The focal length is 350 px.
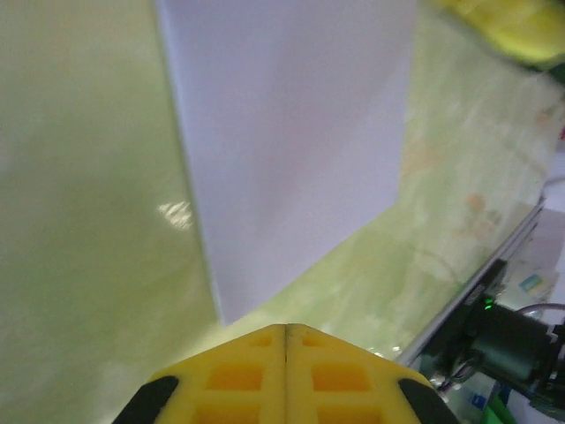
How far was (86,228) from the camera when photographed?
0.217 ft

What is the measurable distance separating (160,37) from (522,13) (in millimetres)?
96

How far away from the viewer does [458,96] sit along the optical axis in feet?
0.57

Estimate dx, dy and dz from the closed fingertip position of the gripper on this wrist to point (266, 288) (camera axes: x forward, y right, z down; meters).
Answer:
(0.016, -0.006, -0.005)

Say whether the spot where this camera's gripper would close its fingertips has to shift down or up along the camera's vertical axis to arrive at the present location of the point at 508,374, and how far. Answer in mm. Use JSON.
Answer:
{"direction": "down", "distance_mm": 116}

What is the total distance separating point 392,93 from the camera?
12.9cm

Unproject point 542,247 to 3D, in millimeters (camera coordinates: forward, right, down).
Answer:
(573, 434, 60)

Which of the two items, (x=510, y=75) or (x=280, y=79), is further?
(x=510, y=75)

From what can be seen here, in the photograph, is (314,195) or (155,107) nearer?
(155,107)

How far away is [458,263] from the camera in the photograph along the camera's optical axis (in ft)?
0.92

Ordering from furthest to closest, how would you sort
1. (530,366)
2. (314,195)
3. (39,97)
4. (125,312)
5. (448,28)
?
1. (530,366)
2. (448,28)
3. (314,195)
4. (125,312)
5. (39,97)

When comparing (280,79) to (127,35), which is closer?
(127,35)

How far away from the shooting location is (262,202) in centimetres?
9.8

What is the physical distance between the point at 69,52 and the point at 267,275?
0.252 ft

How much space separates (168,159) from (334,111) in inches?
2.23

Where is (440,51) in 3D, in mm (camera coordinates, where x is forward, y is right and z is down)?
(146, 67, -68)

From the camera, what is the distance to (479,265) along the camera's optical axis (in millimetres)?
345

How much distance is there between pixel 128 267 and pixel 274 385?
0.130 feet

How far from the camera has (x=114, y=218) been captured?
0.07m

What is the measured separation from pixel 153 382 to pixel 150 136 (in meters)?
0.05

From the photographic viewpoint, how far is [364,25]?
0.346 ft

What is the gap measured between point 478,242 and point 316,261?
245 millimetres

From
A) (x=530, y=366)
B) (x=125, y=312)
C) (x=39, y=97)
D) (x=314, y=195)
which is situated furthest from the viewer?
(x=530, y=366)

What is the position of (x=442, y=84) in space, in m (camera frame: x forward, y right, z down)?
(0.157, 0.073, -0.058)

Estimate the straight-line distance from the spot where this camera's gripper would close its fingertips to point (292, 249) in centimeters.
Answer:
2.6

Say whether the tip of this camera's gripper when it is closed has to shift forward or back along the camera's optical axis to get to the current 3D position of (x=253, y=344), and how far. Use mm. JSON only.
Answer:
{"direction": "back", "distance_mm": 17}

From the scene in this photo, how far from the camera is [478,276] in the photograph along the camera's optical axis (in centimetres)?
35.5
